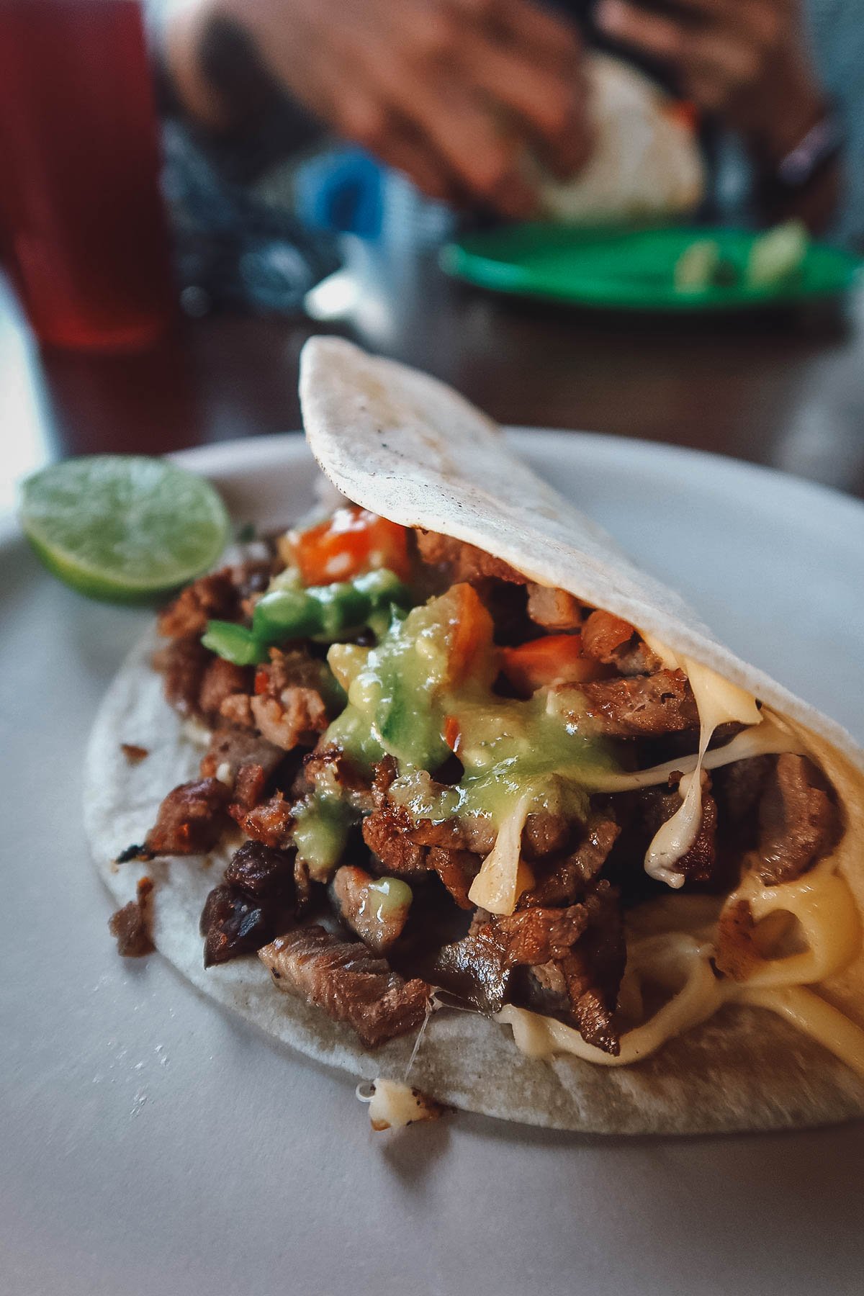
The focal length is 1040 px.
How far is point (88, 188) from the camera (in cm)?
30.5
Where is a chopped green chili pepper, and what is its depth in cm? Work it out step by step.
Location: (325, 607)
Edges: (253, 625), (406, 587)
Apparent size = √((406 - 253)² + (625 - 587)²) = 158 px
True size ≈ 2.7 cm
Distance from the camera = focal length · true size / apparent size = 1040 · 2.7 / 158 = 17.8 cm
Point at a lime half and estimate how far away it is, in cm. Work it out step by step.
Location: (123, 525)
Edges: (19, 515), (227, 536)
Apparent size = √((227 - 19)² + (536 - 515)²) = 209 px
True size ≈ 4.3 cm
Distance from the camera = focal length · true size / apparent size = 1040 · 4.3 / 209 = 21.4 cm
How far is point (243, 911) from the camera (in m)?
0.157
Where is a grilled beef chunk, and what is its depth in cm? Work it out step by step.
Location: (348, 983)
Edges: (267, 945), (421, 1022)
Apparent size = √((421 - 267)² + (1022 - 945)²) = 172 px
True size ≈ 2.4 cm
Distance from the camera = focal length · true size / apparent size = 1040 · 2.4 / 172 = 14.5 cm
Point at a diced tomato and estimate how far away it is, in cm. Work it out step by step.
Location: (350, 547)
Edges: (293, 554), (407, 541)
Apparent size = √((407 - 293)² + (554 - 541)²) = 115 px
True size ≈ 2.1 cm
Distance from the camera = focal length · true size / apparent size = 1040 · 2.1 / 115 = 19.0 cm
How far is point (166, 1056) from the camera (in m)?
0.139
